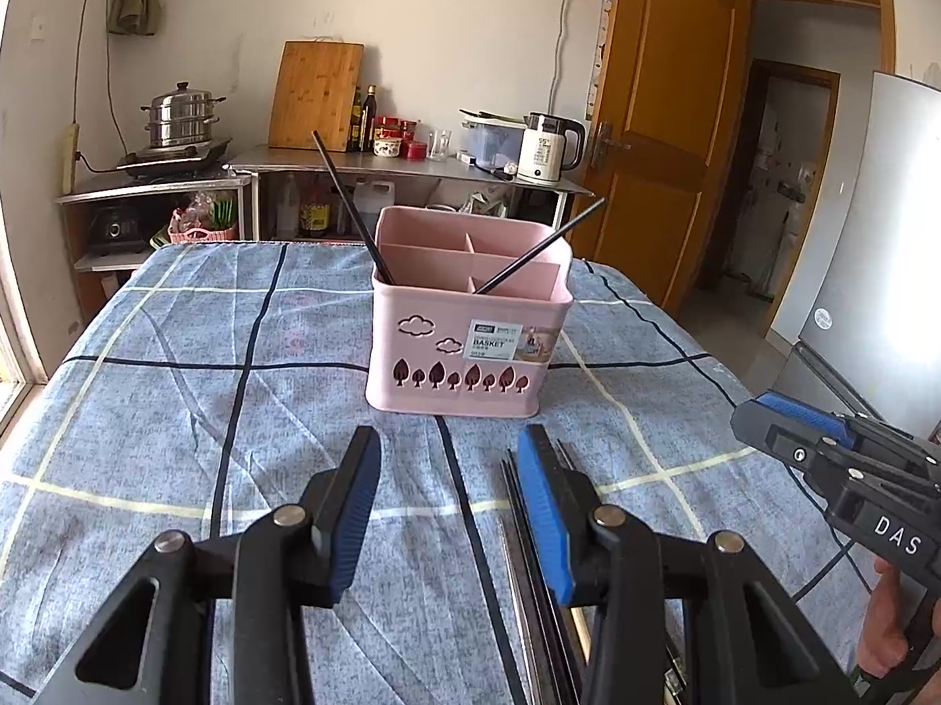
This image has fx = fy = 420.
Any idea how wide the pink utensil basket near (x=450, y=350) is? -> 0.14 meters
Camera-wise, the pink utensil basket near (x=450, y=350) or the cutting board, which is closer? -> the pink utensil basket
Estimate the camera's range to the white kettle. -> 1.25 meters
